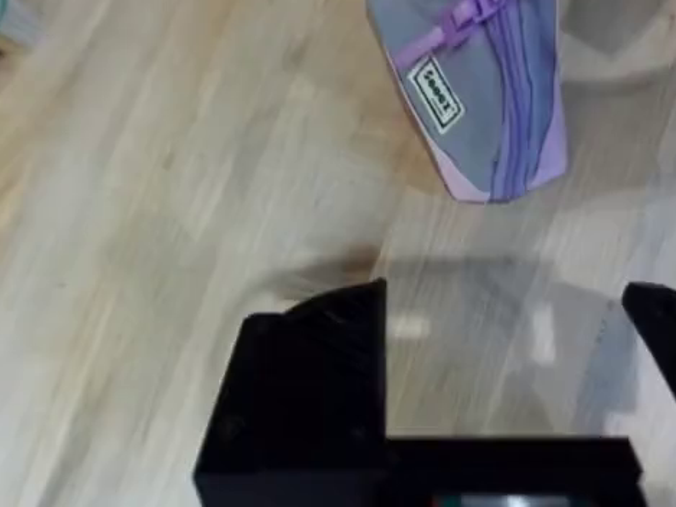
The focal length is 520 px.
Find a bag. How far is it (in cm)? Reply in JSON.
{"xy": [467, 41], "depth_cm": 24.5}
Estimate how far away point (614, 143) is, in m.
0.320
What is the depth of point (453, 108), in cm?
26.8
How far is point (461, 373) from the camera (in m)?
0.308
